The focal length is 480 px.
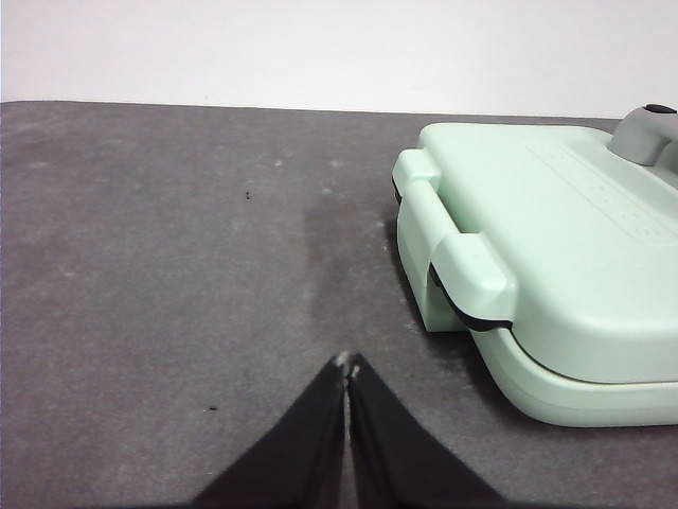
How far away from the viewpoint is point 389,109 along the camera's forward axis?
2.307 feet

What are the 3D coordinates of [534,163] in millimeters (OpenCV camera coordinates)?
(129, -63, 332)

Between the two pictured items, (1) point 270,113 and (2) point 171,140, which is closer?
(2) point 171,140

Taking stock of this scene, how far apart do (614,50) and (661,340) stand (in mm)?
642

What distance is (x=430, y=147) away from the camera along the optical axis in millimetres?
359

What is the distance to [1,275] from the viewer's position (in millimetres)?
330

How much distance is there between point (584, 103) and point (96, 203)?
68.3cm

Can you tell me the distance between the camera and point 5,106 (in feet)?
2.055

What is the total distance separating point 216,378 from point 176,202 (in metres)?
0.216

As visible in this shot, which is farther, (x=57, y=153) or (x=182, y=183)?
(x=57, y=153)

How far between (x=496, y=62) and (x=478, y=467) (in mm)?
605

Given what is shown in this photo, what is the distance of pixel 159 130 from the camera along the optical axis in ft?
1.908

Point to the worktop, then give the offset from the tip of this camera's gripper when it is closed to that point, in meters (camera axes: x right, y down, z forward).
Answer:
(159,265), offset (-0.138, -0.022, 0.228)

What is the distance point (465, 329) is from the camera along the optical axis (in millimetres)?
309

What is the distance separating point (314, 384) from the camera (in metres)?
0.103

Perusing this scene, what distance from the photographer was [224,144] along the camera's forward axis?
557 millimetres

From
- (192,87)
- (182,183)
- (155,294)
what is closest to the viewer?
(155,294)

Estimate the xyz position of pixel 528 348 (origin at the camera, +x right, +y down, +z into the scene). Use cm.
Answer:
(8.5, 4.4, 22.6)
